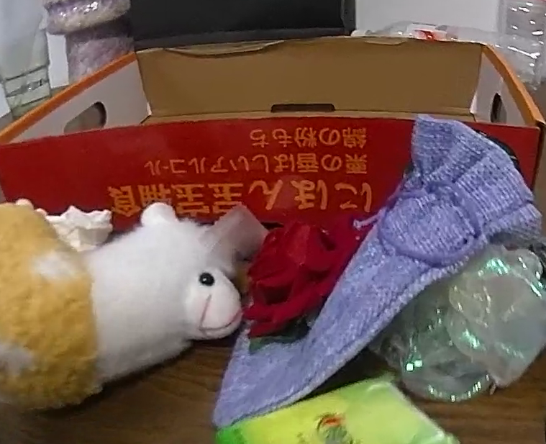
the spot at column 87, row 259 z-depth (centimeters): 21.2
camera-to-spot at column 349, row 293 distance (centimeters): 17.9
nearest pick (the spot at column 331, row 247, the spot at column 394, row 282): spot at column 394, row 282
